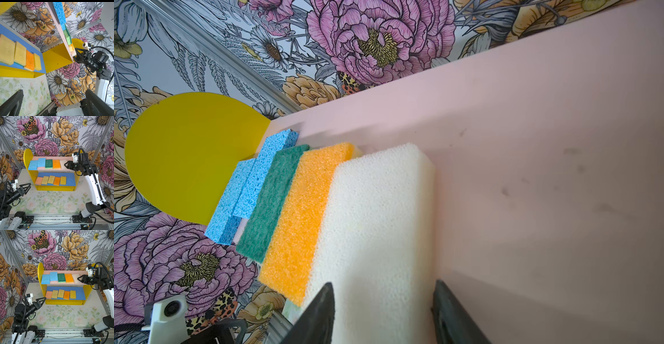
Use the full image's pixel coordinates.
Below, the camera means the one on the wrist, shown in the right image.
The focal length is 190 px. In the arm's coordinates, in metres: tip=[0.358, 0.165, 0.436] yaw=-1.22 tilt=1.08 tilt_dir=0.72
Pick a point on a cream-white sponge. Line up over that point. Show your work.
Cream-white sponge: pixel (376, 214)
Spot straight below the gripper: (381, 293)
Gap right in the picture: about -0.001 m
Gap up in the picture: about 0.036 m
Picture right, in the arm's axes = (cos(yaw), sin(yaw)) = (cos(-1.22), sin(-1.22)) = (0.344, -0.939)
Picture up, in the arm's axes = (-sin(yaw), cos(yaw)) = (0.939, 0.344)
Move = gap right * picture right + gap up * picture up = -0.001 * (0.344, -0.939) + 0.036 * (0.939, 0.344) = (0.033, 0.013) m
Target = tip + move = (0.358, 0.165) + (0.033, 0.013) = (0.391, 0.178) m
Distance to move = sqrt(0.033^2 + 0.013^2) = 0.035 m
Lined up before the move (within 0.02 m)? 0.035 >= 0.02, so no
